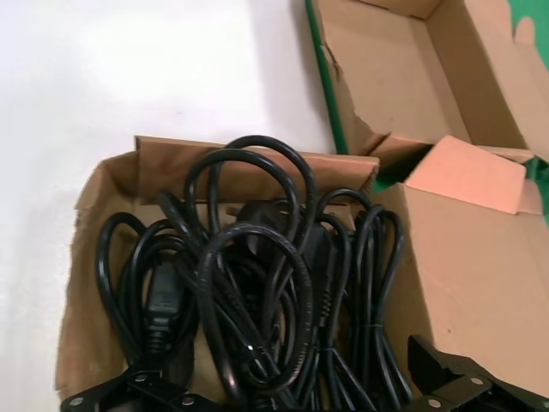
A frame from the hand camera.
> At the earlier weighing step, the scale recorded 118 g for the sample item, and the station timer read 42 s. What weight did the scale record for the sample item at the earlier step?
It recorded 118 g.
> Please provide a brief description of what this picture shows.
The picture shows coiled black cables in an open brown cardboard box, with further open cardboard packaging to the right, a white surface to the left and black gripper parts along the lower edge.
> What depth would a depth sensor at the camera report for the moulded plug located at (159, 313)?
Around 7.8 inches.
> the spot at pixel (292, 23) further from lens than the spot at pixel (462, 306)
Yes.
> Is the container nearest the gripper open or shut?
The container is open at the top.
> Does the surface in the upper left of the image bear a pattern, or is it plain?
The surface is plain, with no visible pattern.
